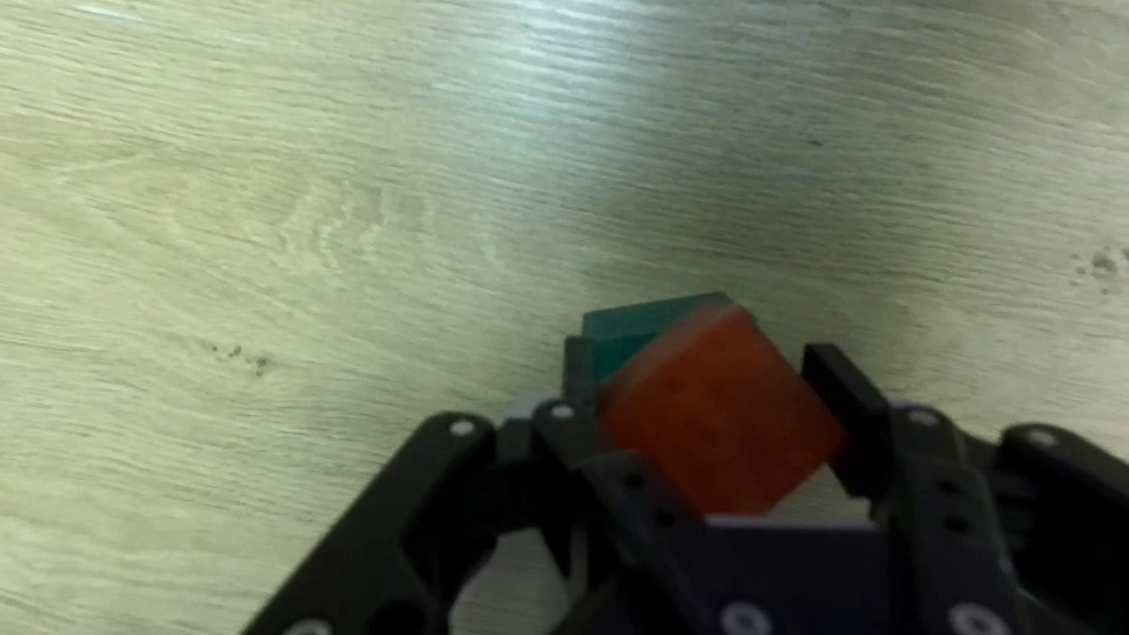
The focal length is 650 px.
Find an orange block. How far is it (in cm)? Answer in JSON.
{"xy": [707, 402], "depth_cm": 14.1}
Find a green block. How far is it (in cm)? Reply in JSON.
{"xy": [621, 329], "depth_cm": 19.5}
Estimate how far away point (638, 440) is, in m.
0.14
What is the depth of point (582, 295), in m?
0.23
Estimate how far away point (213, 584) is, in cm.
24.7
